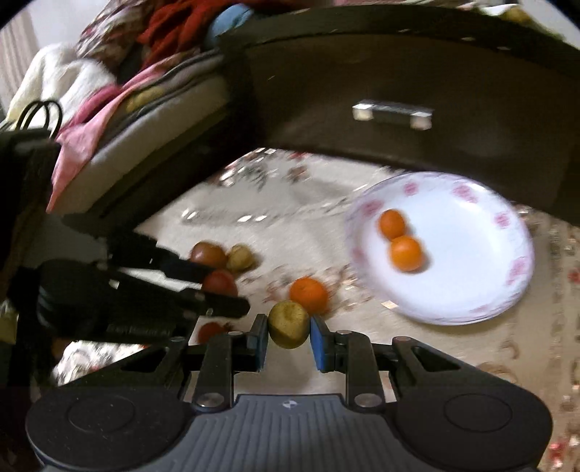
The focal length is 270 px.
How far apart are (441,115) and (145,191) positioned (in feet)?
1.337

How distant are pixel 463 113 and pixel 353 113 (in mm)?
141

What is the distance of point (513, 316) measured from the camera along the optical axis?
16.8cm

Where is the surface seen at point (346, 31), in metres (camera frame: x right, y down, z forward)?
(0.062, -0.254, 0.221)

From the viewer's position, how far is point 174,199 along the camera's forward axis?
0.390 m

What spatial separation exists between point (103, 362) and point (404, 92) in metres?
0.454

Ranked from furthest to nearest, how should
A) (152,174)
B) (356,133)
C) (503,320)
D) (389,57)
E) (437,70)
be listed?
(152,174) → (356,133) → (389,57) → (437,70) → (503,320)

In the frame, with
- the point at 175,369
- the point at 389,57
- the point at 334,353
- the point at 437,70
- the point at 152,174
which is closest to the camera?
the point at 175,369

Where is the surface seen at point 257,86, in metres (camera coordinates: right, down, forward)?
(-0.052, -0.261, 0.355)

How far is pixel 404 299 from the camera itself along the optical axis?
0.668 ft

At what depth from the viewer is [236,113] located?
0.444 meters

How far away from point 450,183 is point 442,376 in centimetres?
25.9

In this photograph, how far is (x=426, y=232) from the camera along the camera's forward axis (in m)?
0.245

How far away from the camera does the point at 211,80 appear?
37.2 cm

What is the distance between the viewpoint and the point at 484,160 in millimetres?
236

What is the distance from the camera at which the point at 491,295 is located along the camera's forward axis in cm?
17.4

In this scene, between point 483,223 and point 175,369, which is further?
point 483,223

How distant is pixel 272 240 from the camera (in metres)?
0.298

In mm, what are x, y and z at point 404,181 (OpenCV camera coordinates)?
(123, -81, 269)

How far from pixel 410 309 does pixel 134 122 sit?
0.408 meters

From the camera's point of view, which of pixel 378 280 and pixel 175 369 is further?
pixel 378 280

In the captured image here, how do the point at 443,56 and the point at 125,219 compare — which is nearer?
the point at 443,56

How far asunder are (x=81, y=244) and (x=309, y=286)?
0.168 meters
